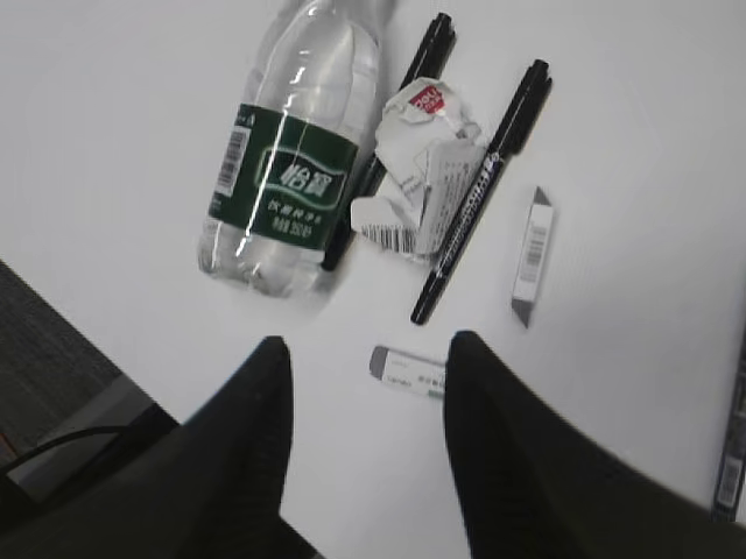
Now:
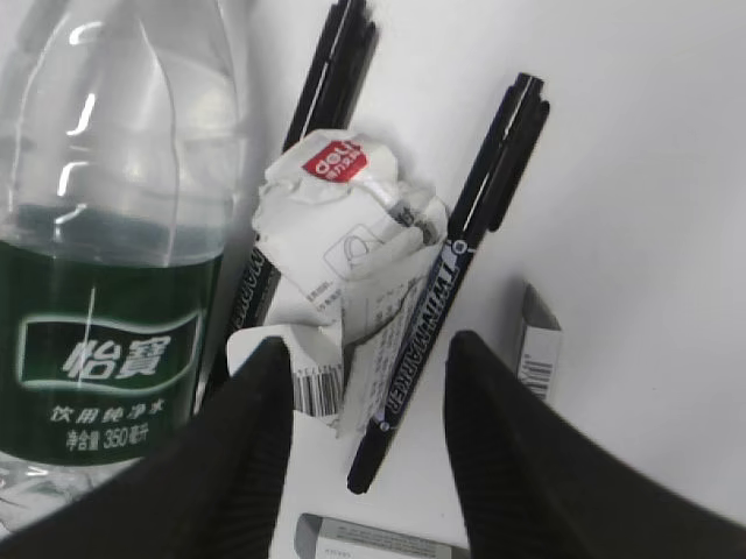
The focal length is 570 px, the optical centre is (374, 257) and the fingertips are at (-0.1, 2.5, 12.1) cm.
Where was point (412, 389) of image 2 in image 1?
[459, 250]
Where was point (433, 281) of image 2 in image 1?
[477, 178]
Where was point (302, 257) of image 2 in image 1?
[400, 158]
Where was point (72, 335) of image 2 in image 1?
[288, 160]
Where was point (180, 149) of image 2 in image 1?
[353, 69]
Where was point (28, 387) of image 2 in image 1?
[259, 187]
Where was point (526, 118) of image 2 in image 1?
[538, 83]
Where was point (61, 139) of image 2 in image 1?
[296, 56]
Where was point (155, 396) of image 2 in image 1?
[318, 212]
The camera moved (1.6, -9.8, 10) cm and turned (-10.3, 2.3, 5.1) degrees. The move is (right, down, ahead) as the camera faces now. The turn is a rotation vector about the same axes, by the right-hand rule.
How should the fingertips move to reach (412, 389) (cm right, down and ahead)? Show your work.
Match in image 1: (459, 250)
Lens distortion: small
Corrected for the turn = (459, 250) rotated by (10.3, -2.3, -5.1) degrees = (432, 140)
Disparity in y = 140 - 389 = -249 px
Pixels from centre = 140 - 257 = -117 px
Depth = (focal length * move down - pixels from centre * move ahead) / disparity = (570 * (-9.8) - (-117) * 10) / (-249) = (-5586 - (-1170)) / (-249) = -4416 / (-249) = 17.7 cm
Right of the camera = (x - centre x) * depth / focal length = (412 - 374) * 17.7 / 570 = 1.2 cm
Down from the camera = (y - centre y) * depth / focal length = (389 - 257) * 17.7 / 570 = 4.1 cm
From the fingertips = (right, down, depth) - fingertips = (1.2, 4.1, 17.7) - (-0.1, 2.5, 12.1) = (1.3, 1.6, 5.6) cm
Between the fingers? no
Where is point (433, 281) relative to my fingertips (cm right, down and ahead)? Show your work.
Match in image 1: (477, 178)
Lens distortion: small
Corrected for the turn = (477, 178) rotated by (10.3, -2.3, -5.1) degrees = (445, 62)
Disparity in y = 62 - 281 = -219 px
Pixels from centre = 62 - 257 = -195 px
Depth = (focal length * move down - pixels from centre * move ahead) / disparity = (570 * (-9.8) - (-195) * 10) / (-219) = (-5586 - (-1950)) / (-219) = -3636 / (-219) = 16.6 cm
Right of the camera = (x - centre x) * depth / focal length = (433 - 374) * 16.6 / 570 = 1.7 cm
Down from the camera = (y - centre y) * depth / focal length = (281 - 257) * 16.6 / 570 = 0.7 cm
From the fingertips = (right, down, depth) - fingertips = (1.7, 0.7, 16.6) - (-0.1, 2.5, 12.1) = (1.8, -1.8, 4.5) cm
Between the fingers? no
